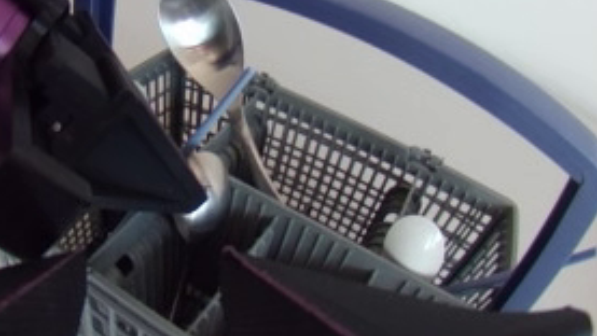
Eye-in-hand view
Question: For my depth test, please say which of point x=565, y=20 and point x=473, y=72 is the farther object.
Answer: Point x=565, y=20.

Question: what depth is point x=5, y=322 at
Answer: Approximately 2.6 inches.

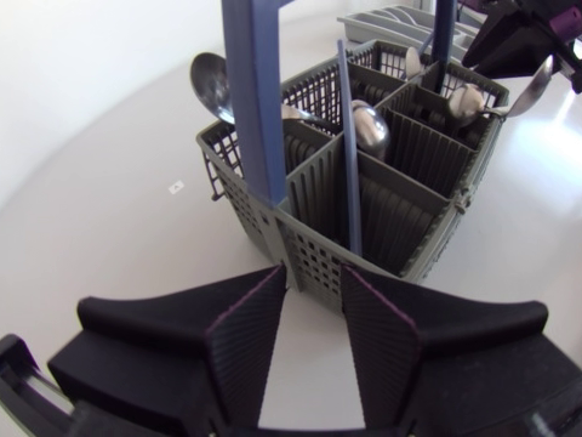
Question: For my depth test, please say which of point x=423, y=63 and point x=148, y=225 is the farther object.
Answer: Point x=148, y=225.

Question: what depth is point x=389, y=219 at
Answer: Approximately 6.3 inches.

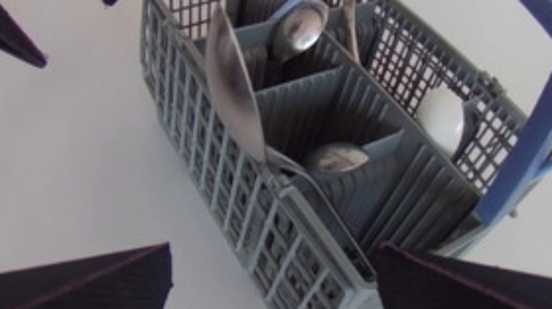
Question: For my depth test, please say which of point x=40, y=237 and point x=322, y=266 is the farther object.
Answer: Point x=40, y=237.

Question: what depth is point x=338, y=101 at
Answer: Approximately 9.8 inches.

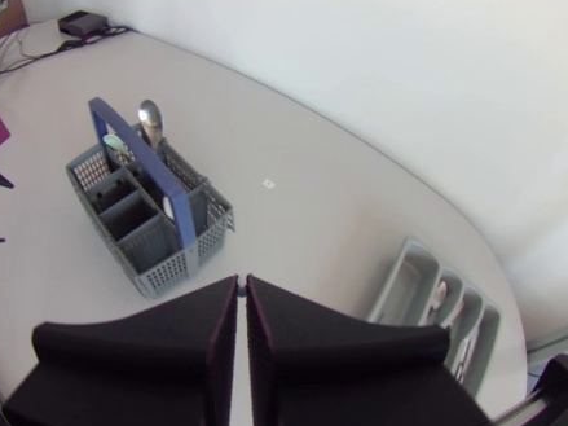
Question: For my depth test, please say which of point x=167, y=279 and point x=404, y=71 is the farther object.
Answer: Point x=404, y=71.

Question: what depth is point x=311, y=231 at
Answer: Approximately 20.3 inches.

